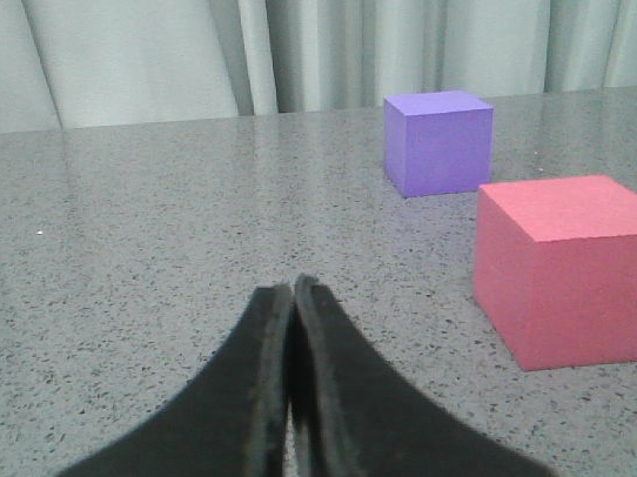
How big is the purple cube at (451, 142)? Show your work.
Physical size ≈ 7.5 cm
Edge pixels: (385, 144), (490, 142)
Apparent size = √((490 − 385)² + (144 − 142)²) = 105 px
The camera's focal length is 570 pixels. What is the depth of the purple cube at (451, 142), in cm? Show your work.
Distance from the camera = focal length × physical size ÷ apparent size = 570 × 7.5 ÷ 105 = 40.7 cm
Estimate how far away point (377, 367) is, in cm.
8.4
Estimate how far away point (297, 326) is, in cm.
10.8
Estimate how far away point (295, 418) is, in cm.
10.4
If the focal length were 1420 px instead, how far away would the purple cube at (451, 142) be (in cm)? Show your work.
Distance from the camera = focal length × physical size ÷ apparent size = 1420 × 7.5 ÷ 105 = 101.4 cm
